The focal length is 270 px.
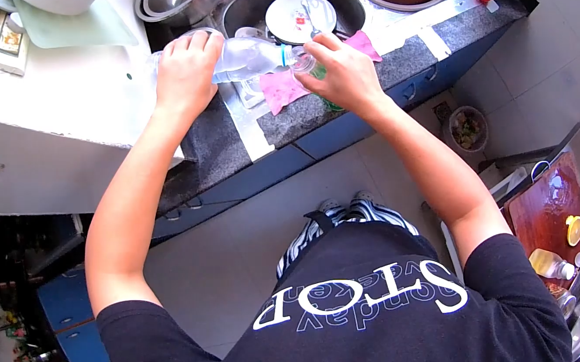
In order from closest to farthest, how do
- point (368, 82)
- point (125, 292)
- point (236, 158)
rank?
1. point (125, 292)
2. point (368, 82)
3. point (236, 158)

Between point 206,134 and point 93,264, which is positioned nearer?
point 93,264

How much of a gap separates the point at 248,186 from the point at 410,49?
3.155 feet

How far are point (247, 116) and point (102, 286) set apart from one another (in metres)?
0.463

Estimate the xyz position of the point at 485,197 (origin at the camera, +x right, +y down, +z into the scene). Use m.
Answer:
(0.246, 0.028, 0.275)

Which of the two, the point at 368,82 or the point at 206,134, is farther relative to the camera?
the point at 206,134

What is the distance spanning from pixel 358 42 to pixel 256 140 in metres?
0.320

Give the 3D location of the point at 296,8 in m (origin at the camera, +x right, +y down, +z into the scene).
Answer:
(0.021, -0.495, 0.663)

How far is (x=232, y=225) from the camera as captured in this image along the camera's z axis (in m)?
1.187

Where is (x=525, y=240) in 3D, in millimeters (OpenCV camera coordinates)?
(528, 151, 420)

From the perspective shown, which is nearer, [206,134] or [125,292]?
[125,292]

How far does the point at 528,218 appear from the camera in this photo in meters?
0.418

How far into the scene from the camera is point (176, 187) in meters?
0.615

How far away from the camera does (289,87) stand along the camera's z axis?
56.3cm

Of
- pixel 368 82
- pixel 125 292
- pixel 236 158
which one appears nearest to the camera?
pixel 125 292

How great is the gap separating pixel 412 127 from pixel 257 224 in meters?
0.955

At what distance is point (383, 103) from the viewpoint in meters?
0.317

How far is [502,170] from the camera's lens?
0.948 m

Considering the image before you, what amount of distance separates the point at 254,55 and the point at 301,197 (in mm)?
996

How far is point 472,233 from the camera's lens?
25.9 centimetres

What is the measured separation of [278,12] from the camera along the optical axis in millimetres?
653

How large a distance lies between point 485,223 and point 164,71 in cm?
43.2

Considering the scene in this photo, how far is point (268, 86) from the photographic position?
570 millimetres
